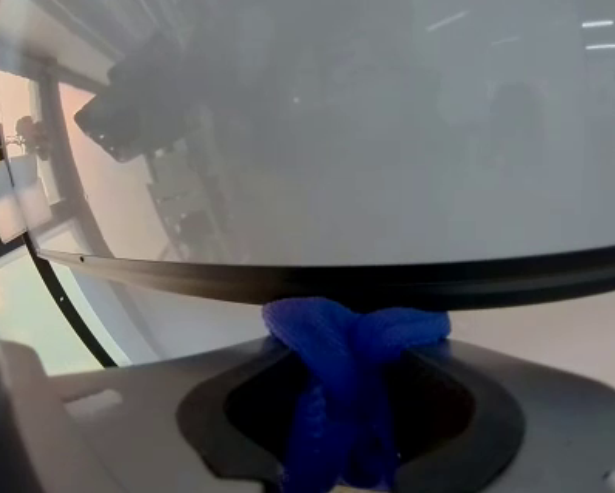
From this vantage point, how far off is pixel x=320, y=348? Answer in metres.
It's 0.085 metres away.
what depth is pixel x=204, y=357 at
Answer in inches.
It's roughly 2.9 inches from the lens.
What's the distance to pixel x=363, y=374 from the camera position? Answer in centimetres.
About 8.8 centimetres.
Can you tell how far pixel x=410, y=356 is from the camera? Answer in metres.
The camera is 0.076 metres from pixel x=410, y=356.
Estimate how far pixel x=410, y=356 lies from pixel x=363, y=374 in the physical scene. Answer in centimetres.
It's about 2.2 centimetres.
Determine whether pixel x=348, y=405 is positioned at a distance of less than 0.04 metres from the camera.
no
